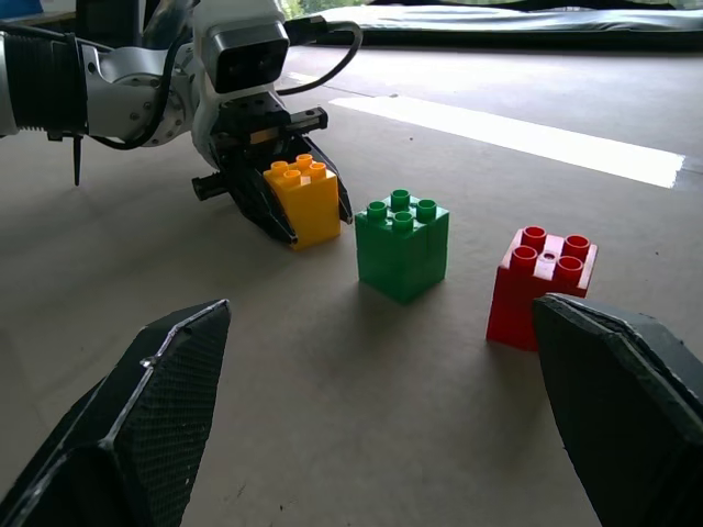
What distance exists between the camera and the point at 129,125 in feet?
1.005

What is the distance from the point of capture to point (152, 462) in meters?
0.064

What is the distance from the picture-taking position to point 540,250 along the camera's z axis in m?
0.173

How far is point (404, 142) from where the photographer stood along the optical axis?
0.352 m

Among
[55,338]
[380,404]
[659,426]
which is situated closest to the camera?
[659,426]

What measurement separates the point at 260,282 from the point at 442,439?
0.124m

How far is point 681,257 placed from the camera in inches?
8.31

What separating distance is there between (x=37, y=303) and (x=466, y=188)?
0.262 metres

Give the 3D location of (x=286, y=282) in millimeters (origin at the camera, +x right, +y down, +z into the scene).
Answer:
(-31, 10, 230)

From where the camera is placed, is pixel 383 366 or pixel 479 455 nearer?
pixel 479 455

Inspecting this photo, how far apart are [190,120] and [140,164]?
0.240 ft

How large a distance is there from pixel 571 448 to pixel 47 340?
22.8 centimetres

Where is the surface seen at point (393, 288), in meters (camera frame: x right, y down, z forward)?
(0.023, 0.012, 0.209)

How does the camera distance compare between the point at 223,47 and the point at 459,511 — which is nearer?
the point at 459,511

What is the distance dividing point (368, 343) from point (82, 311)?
15.2 cm

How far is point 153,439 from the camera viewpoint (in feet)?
0.212

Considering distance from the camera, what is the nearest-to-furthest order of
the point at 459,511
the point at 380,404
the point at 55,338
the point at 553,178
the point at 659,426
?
the point at 659,426, the point at 459,511, the point at 380,404, the point at 55,338, the point at 553,178

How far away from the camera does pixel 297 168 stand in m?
0.251

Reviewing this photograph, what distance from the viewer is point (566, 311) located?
0.086 metres

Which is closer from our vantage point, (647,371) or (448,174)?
(647,371)

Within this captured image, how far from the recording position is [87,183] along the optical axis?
1.124ft

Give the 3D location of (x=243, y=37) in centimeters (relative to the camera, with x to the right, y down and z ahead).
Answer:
(-5.5, -12.2, 23.2)

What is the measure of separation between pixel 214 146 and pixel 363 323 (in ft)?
0.479
